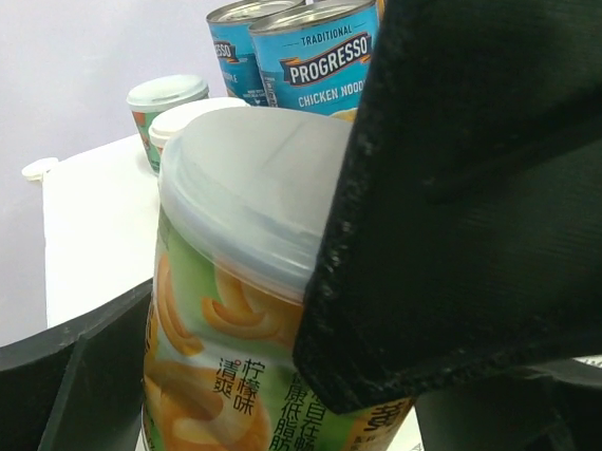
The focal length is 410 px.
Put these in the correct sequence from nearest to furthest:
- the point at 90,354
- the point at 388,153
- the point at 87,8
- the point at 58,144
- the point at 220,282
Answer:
the point at 388,153, the point at 220,282, the point at 90,354, the point at 87,8, the point at 58,144

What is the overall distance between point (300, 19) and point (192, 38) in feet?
1.00

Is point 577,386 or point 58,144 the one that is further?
point 58,144

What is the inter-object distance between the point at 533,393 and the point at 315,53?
0.22 meters

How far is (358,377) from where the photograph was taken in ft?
0.18

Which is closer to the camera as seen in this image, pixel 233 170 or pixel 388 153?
pixel 388 153

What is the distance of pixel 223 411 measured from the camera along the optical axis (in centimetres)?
7.8

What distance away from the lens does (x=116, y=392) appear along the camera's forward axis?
0.339ft

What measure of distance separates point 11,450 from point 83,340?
25mm

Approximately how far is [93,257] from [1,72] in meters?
0.34

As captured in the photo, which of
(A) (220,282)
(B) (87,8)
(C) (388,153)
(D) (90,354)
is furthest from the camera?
(B) (87,8)

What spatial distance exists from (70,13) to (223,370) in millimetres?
539

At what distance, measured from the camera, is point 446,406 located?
0.10m

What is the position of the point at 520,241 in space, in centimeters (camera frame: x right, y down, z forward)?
(2.4, 0.2, 4.5)

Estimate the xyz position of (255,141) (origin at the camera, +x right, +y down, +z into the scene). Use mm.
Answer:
(-9, -17, 84)

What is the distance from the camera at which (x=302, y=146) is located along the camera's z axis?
0.09 m

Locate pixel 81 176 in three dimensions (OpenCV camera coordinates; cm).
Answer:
(-20.4, -4.5, 37.6)

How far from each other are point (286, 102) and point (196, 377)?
0.727 ft

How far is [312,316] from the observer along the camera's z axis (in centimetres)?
5.4

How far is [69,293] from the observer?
0.23m

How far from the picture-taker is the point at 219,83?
58.5 cm

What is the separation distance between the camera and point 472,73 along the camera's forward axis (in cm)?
4.0
